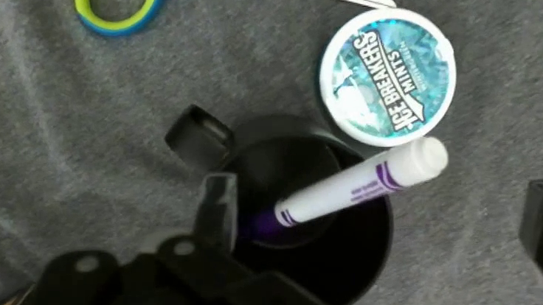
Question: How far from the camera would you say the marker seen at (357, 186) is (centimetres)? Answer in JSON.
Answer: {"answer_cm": 20.5}

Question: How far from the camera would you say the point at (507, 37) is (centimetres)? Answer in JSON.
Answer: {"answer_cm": 32.1}

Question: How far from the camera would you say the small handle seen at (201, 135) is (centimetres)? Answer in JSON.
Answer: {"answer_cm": 23.7}

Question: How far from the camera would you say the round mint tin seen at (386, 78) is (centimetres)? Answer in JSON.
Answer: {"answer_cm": 30.4}

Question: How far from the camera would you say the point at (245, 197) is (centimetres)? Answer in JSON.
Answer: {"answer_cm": 29.3}

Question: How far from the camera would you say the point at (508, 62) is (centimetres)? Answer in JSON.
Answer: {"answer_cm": 32.4}

